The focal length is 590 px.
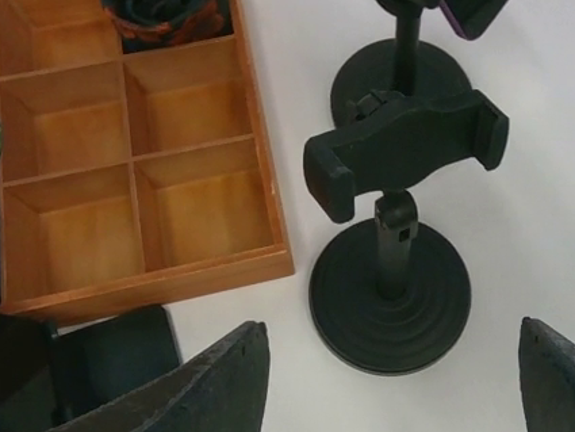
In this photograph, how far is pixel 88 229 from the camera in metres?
0.451

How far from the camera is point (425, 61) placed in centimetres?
45.5

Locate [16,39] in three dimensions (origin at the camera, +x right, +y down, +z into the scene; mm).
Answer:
(-200, -132, 499)

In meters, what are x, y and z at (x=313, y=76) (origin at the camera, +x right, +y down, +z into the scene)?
(0.023, -0.111, 0.484)

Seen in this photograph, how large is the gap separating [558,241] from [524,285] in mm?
43

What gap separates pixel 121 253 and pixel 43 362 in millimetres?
95

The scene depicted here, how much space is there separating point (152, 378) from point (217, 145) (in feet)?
0.525

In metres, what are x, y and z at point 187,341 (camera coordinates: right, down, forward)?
(-0.066, 0.086, 0.412)

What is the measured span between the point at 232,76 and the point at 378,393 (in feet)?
0.877

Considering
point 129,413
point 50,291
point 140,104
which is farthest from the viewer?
point 140,104

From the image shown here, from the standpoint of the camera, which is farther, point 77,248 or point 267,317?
point 77,248

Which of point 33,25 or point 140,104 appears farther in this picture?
point 33,25

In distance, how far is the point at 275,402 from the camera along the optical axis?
38.6cm

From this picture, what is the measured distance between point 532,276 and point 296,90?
23.4cm

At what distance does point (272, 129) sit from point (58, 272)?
0.602 ft

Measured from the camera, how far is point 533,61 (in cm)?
46.2

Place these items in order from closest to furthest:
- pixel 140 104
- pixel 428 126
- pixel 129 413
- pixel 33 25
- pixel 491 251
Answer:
1. pixel 129 413
2. pixel 428 126
3. pixel 491 251
4. pixel 140 104
5. pixel 33 25

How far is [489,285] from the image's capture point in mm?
395

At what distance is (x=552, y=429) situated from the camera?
10.4cm

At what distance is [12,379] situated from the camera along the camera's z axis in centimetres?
34.5

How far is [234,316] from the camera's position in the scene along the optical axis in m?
0.414

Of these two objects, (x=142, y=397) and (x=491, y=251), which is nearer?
(x=142, y=397)

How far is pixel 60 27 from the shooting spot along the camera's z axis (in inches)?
20.77
